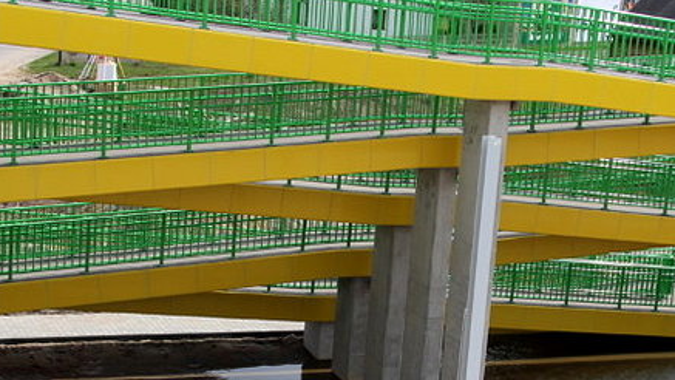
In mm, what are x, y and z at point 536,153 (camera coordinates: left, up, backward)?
(-2665, 486, -17644)

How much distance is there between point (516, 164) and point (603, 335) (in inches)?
293

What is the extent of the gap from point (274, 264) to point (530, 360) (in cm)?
577

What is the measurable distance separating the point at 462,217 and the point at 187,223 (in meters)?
4.13

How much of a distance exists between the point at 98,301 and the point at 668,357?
34.6 feet

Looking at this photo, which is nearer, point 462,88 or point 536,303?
point 462,88

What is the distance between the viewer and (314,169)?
1660cm

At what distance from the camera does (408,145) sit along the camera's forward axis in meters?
17.1

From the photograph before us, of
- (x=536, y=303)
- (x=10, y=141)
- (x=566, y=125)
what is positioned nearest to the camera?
(x=10, y=141)

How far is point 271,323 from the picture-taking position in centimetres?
2302

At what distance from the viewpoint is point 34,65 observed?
153 feet

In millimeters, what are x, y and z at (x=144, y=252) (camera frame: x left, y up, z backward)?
(2641, -859, -18302)

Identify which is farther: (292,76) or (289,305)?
(289,305)

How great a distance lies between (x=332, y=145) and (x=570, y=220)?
14.6ft

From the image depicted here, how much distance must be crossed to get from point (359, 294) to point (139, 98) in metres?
5.29

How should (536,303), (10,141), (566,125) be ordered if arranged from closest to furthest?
(10,141), (566,125), (536,303)

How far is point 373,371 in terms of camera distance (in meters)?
19.2

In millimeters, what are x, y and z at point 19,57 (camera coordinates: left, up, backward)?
(11637, 4831, -49321)

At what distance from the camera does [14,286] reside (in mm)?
16764

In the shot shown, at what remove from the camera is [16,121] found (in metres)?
14.9

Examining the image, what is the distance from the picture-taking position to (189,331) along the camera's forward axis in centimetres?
2208

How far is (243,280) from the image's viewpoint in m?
18.7

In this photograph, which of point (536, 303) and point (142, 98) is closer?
point (142, 98)
